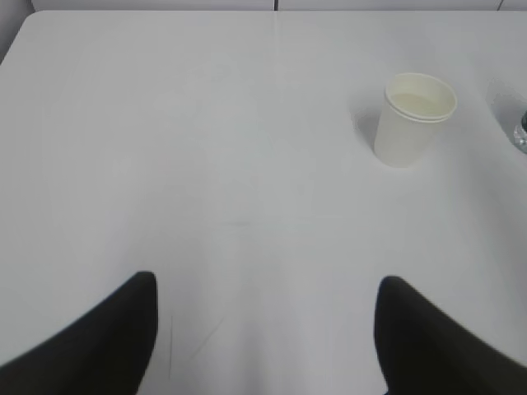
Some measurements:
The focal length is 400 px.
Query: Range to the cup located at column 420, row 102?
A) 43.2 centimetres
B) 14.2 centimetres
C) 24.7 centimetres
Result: A) 43.2 centimetres
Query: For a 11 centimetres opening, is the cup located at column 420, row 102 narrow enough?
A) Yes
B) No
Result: A) Yes
